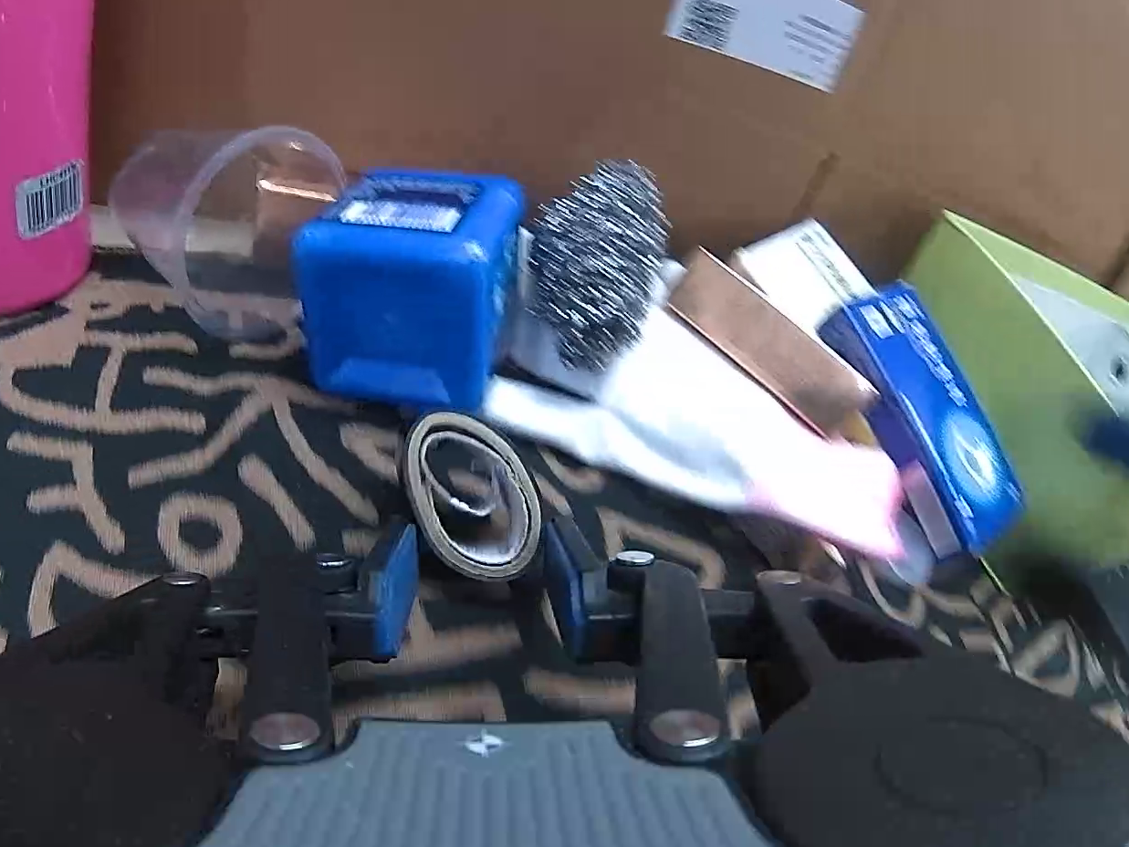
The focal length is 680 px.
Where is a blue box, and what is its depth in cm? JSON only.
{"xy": [402, 275], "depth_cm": 16.6}
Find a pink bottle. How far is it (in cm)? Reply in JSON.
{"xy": [7, 160], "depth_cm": 15.5}
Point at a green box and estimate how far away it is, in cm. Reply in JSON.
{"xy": [1047, 345], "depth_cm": 20.3}
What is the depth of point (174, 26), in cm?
19.7
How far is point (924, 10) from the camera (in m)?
0.210
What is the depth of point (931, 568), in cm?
20.1
